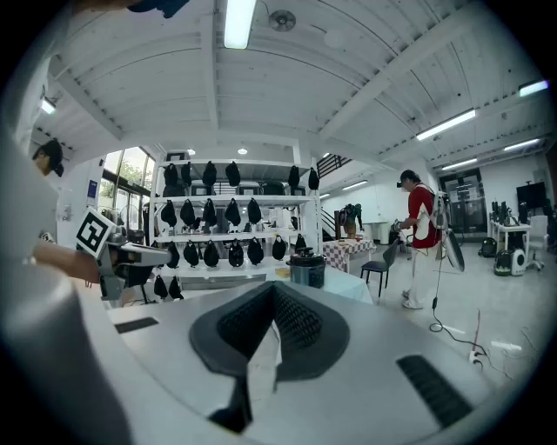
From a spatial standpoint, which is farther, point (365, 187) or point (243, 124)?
point (365, 187)

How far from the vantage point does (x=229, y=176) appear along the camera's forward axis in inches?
52.08

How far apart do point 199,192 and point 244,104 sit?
1521 mm

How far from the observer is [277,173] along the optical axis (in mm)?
1840

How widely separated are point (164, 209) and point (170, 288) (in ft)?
2.74

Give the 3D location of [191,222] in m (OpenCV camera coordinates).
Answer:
(-0.875, 0.045, 1.209)

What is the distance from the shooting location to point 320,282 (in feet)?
2.62

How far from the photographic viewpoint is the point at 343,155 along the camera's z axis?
8.987 ft

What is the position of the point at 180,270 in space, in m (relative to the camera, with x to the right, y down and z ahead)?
(-1.013, 0.559, 1.139)

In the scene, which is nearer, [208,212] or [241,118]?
[208,212]

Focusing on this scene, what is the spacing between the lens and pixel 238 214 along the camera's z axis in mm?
1319

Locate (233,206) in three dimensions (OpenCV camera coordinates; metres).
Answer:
(-0.451, -0.118, 1.320)

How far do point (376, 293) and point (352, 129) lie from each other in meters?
3.07

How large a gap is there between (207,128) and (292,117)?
148.9 centimetres

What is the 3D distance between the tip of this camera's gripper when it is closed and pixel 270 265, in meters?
1.49

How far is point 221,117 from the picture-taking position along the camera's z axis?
181.1 centimetres

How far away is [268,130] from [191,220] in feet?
6.43

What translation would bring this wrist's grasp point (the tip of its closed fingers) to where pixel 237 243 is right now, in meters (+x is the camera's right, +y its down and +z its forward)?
(-0.416, 0.224, 1.234)

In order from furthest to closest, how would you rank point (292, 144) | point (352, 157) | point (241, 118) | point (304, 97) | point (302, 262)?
point (352, 157) > point (292, 144) > point (241, 118) > point (304, 97) > point (302, 262)

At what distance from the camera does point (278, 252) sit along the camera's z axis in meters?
1.38

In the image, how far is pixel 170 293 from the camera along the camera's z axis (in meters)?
1.03

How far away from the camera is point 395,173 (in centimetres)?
336.4

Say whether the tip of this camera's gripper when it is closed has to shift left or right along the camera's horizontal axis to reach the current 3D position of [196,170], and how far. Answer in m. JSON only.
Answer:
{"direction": "left", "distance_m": 1.007}

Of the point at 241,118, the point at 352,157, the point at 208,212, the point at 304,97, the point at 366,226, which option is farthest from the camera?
the point at 366,226

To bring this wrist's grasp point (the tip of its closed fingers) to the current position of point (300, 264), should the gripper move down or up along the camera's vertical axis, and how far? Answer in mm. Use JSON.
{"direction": "down", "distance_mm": 258}

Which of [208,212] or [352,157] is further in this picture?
[352,157]

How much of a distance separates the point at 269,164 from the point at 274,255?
1.09m
